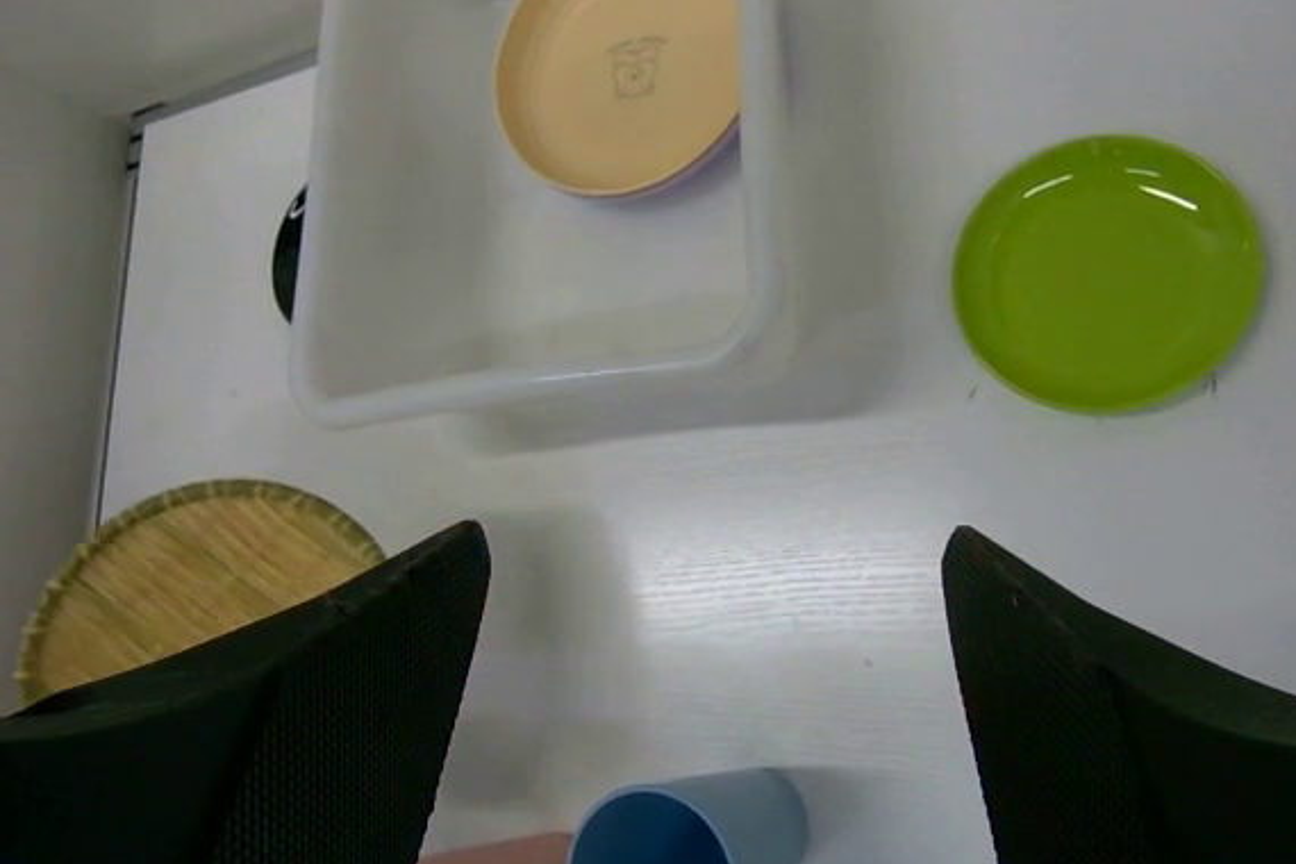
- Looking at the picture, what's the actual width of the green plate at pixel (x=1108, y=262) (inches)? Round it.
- Probably around 6 inches.
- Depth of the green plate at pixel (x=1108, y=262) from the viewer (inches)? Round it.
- Estimated at 19 inches.
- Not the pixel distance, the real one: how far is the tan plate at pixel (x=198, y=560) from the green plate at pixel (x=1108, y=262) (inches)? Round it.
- I get 19 inches.
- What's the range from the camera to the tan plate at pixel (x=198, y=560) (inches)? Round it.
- 18 inches from the camera.
